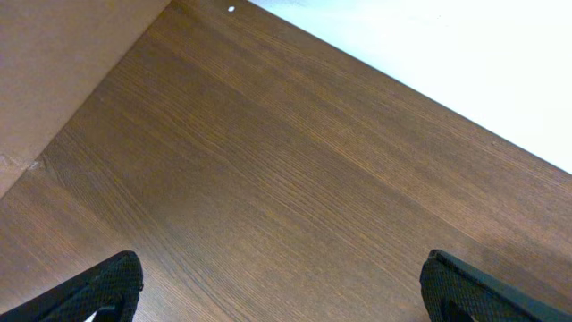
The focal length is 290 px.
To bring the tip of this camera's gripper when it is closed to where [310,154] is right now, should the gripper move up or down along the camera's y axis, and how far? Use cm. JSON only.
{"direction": "up", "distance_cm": 4.5}

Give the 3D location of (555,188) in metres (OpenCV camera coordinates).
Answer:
(0.368, 0.036, 0.394)

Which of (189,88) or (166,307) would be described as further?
(189,88)

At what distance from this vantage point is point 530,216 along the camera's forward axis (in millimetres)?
388

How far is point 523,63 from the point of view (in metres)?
0.304

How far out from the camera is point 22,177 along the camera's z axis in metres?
0.460

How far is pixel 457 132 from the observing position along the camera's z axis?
0.423 meters

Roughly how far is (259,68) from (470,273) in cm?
45.0

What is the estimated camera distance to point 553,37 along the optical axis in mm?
266

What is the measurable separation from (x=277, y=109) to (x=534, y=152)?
0.376 meters

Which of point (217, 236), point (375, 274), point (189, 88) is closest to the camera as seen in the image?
point (375, 274)

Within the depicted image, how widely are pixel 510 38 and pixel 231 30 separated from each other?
15.58 inches

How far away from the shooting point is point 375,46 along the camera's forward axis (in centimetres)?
44.0

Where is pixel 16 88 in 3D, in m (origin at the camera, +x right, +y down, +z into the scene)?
(-0.369, -0.101, 0.392)

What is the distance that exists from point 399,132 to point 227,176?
0.263 m

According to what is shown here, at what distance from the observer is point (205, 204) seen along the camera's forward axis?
42.6 cm

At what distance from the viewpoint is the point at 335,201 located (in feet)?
1.351

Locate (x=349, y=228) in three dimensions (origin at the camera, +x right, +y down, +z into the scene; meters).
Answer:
(0.086, 0.092, 0.401)

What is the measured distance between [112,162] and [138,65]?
0.172 meters

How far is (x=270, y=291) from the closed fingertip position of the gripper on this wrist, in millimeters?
326

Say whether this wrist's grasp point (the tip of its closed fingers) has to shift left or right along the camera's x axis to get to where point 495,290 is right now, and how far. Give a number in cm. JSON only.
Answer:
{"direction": "right", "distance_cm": 4.9}

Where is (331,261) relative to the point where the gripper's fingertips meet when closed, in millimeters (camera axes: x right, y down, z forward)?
(60, 101, 297)

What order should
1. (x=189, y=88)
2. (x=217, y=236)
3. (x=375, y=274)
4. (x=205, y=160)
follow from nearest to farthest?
1. (x=375, y=274)
2. (x=217, y=236)
3. (x=205, y=160)
4. (x=189, y=88)

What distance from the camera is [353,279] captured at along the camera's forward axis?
385mm

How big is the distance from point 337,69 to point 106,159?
393mm

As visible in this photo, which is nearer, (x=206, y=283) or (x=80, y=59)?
(x=206, y=283)

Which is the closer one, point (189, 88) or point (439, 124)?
point (439, 124)
